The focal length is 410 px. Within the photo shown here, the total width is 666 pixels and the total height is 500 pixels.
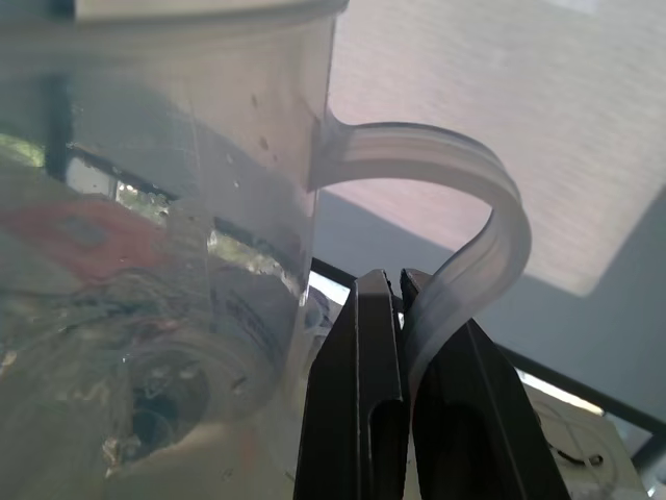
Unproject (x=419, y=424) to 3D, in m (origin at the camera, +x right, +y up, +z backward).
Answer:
(0.015, -0.029, -0.069)

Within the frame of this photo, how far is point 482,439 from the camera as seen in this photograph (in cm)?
6.1

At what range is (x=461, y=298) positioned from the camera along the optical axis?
75 mm

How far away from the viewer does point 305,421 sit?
2.41 inches

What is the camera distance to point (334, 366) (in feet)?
0.217

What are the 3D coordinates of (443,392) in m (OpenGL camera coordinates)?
(0.018, -0.022, -0.064)

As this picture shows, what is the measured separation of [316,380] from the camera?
0.213ft

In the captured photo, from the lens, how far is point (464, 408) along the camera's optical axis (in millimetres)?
62

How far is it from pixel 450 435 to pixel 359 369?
0.69 inches

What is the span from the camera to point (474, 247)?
7.6 centimetres

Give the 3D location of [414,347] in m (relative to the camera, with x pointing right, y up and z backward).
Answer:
(0.015, -0.017, -0.072)

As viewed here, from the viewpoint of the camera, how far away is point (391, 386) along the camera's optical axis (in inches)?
2.41

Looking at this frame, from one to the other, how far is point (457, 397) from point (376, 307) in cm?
2.0

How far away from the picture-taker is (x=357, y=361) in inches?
2.56
